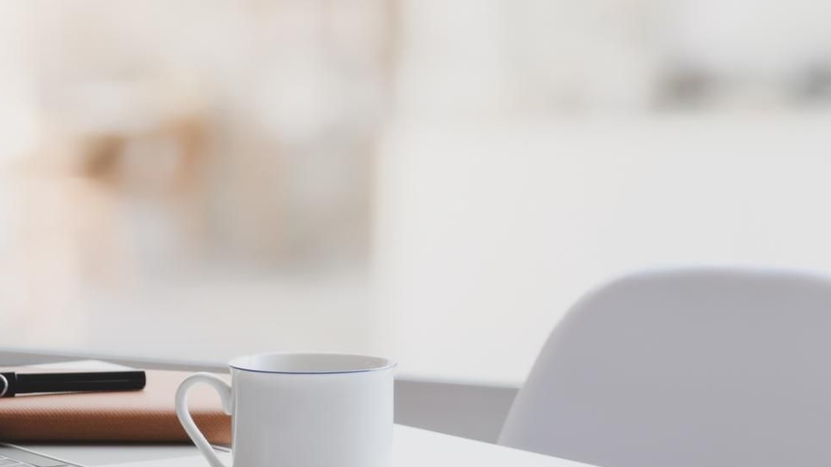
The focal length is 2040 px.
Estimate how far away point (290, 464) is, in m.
0.956
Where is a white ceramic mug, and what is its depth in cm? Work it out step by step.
Pixel: (303, 433)
Edge pixels: (175, 410), (391, 446)
Apparent size = sqrt((391 - 175)^2 + (446 - 410)^2) = 219 px
True size: about 10.3 cm
Depth = focal length * true size / apparent size = 2040 * 10.3 / 219 = 95.9 cm
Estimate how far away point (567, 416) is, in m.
1.447
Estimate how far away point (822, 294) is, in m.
1.351
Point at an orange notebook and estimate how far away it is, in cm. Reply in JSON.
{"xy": [70, 416], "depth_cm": 120.4}
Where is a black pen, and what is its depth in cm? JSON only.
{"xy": [16, 382], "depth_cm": 123.7}
